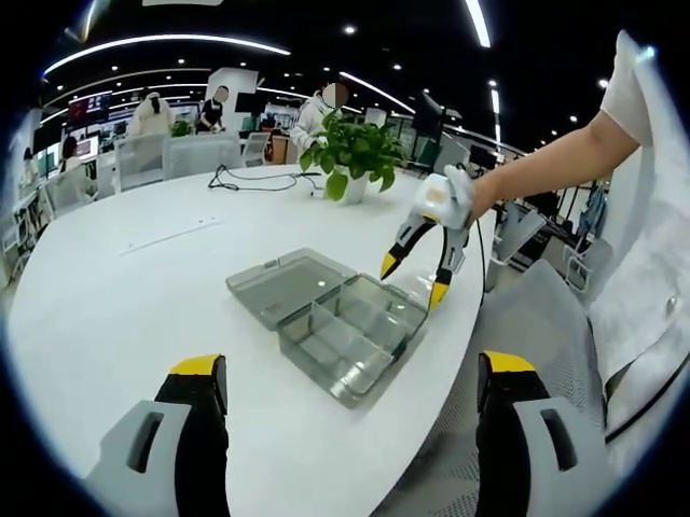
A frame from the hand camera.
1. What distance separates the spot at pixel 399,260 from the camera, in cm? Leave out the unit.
35
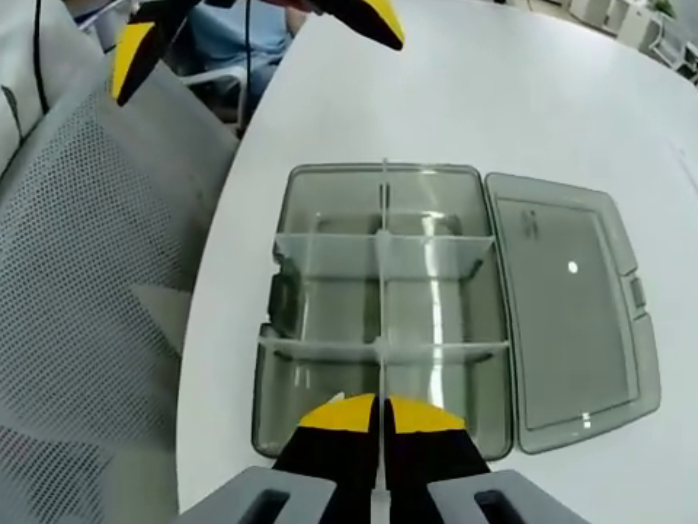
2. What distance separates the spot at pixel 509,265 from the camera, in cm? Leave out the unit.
16
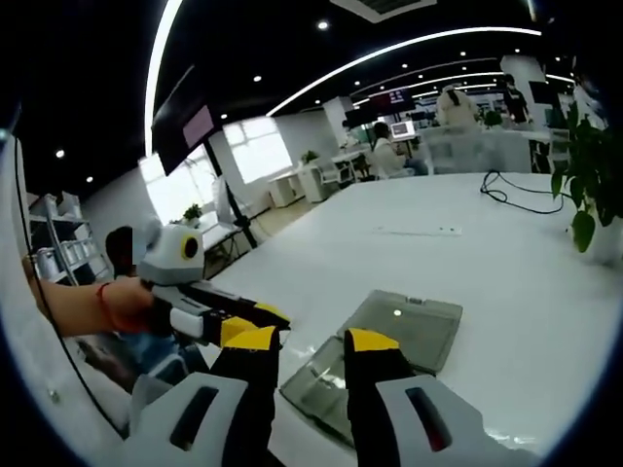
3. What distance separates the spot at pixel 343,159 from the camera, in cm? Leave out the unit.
338
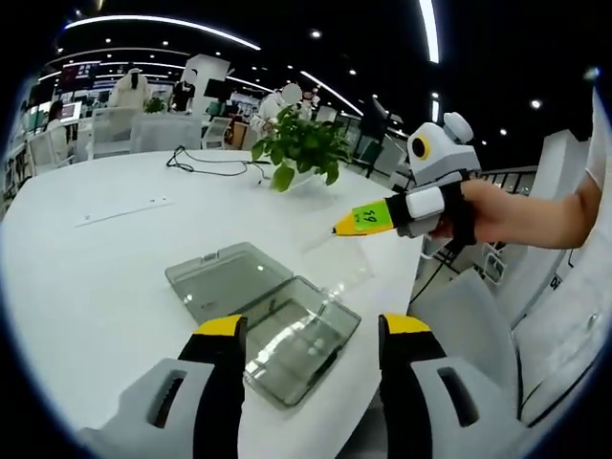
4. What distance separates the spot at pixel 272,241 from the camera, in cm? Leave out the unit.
43
